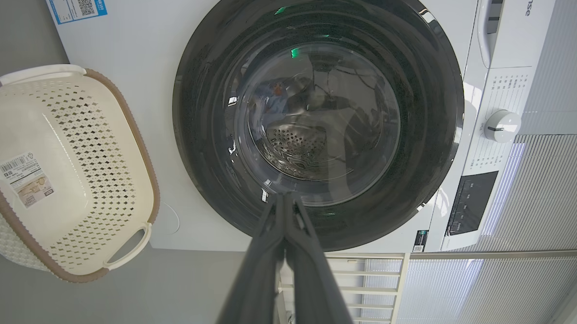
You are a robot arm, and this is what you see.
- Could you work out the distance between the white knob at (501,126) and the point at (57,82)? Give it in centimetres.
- Straight line: 66.3 cm.
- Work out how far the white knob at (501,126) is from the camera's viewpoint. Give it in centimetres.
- That's 35.8 cm.
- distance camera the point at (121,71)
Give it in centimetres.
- Looks like 38.8 cm.
